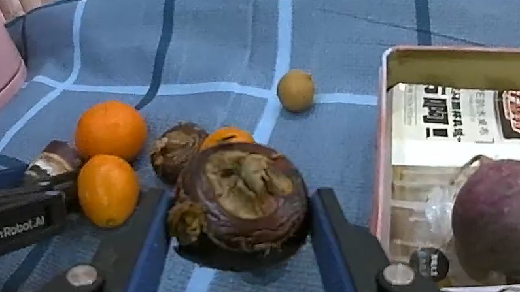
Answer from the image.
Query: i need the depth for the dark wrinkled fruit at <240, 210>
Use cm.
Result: 10.4 cm
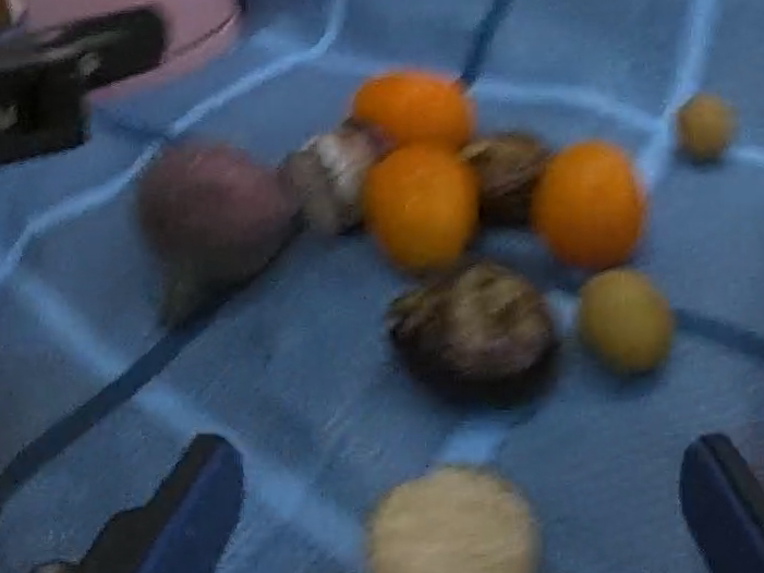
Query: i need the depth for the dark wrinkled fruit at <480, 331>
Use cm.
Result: 16.2 cm
